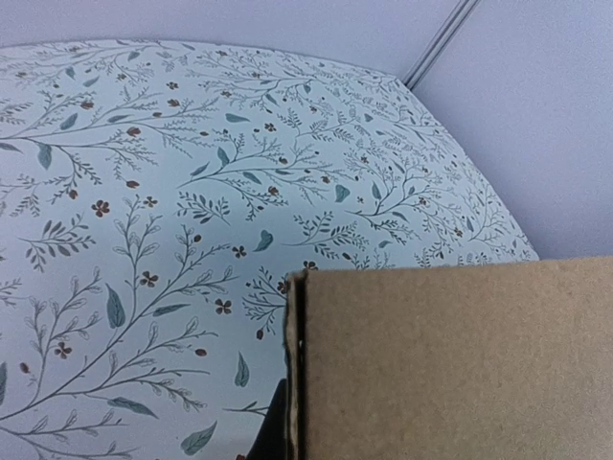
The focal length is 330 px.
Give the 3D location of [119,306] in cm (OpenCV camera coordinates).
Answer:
(-13.5, 5.9, 20.9)

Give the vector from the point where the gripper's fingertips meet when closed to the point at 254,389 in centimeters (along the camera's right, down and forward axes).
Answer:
(-3.6, 6.8, 12.5)

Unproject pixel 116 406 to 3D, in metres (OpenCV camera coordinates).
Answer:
(-0.124, 0.120, 0.169)

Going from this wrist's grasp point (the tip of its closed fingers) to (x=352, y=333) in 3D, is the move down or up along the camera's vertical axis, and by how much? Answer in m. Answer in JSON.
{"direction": "up", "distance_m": 0.034}

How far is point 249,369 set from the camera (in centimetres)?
22.6

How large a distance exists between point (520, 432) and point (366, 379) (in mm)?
32

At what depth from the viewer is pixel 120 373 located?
0.183 meters

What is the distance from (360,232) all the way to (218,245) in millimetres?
163

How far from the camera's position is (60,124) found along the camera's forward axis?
0.269 metres

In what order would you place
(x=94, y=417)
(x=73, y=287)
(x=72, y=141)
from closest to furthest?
(x=94, y=417) → (x=73, y=287) → (x=72, y=141)

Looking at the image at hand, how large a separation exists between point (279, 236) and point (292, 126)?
0.187m

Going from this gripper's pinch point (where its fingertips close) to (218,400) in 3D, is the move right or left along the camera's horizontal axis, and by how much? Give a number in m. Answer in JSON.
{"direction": "left", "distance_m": 0.060}

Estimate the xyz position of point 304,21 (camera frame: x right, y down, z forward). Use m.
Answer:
(0.001, -0.385, 0.537)

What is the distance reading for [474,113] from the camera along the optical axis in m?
0.696

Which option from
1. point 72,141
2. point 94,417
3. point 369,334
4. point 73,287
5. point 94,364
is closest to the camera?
point 369,334

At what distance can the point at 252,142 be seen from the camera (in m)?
0.375

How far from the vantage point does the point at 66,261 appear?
206 mm

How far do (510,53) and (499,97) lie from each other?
0.371 ft

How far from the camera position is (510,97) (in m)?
0.611

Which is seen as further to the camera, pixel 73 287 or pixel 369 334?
pixel 73 287

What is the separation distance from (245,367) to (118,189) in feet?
0.623

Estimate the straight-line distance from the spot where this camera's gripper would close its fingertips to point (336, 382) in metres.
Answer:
0.052

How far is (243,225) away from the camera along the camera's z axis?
11.83 inches

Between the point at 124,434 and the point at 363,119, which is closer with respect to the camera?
the point at 124,434

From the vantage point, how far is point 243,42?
52.3 cm

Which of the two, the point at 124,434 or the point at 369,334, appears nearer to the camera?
the point at 369,334

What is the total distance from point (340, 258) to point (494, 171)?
567 mm
